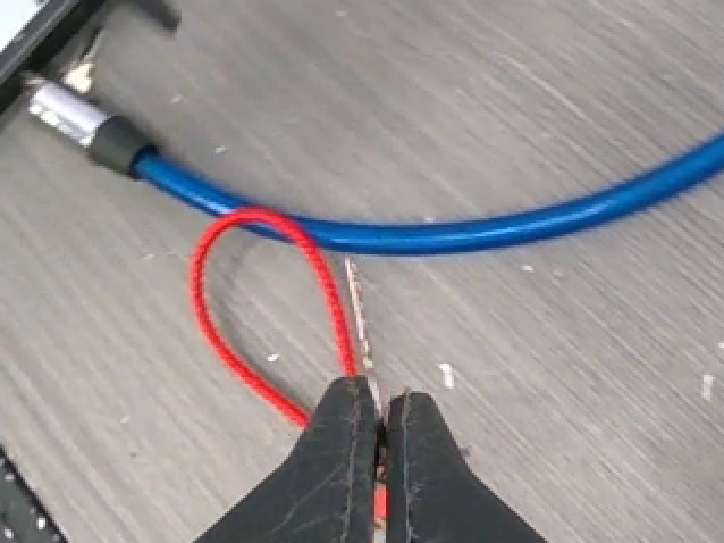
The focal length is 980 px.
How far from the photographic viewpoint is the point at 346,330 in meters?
0.396

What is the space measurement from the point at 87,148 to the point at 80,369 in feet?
0.324

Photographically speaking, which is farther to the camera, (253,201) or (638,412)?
(253,201)

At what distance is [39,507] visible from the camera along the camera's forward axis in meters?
0.450

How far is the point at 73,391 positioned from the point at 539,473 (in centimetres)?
21.7

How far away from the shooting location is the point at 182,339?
428mm

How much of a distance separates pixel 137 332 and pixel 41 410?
62mm

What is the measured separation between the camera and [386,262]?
393 millimetres

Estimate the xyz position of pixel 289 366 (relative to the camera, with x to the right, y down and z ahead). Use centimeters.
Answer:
(-2.9, 3.9, 40.5)

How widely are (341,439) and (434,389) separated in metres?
0.264

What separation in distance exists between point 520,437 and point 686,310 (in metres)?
0.076

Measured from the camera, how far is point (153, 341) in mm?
434

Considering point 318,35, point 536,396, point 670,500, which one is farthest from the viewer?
point 318,35

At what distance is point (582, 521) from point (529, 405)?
0.046m

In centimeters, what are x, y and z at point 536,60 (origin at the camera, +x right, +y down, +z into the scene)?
(6.8, -8.1, 37.9)

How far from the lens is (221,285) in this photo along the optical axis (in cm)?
42.4

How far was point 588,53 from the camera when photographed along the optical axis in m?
0.371

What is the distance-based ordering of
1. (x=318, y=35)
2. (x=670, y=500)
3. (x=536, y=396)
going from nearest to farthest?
(x=670, y=500), (x=536, y=396), (x=318, y=35)

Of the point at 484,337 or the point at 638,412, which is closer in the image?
the point at 638,412

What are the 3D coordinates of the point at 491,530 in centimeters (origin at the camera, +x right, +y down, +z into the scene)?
(1.2, 2.4, 8.9)

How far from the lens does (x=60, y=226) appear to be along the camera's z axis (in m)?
0.465

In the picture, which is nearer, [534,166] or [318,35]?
[534,166]

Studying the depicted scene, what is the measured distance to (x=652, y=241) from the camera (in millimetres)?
351
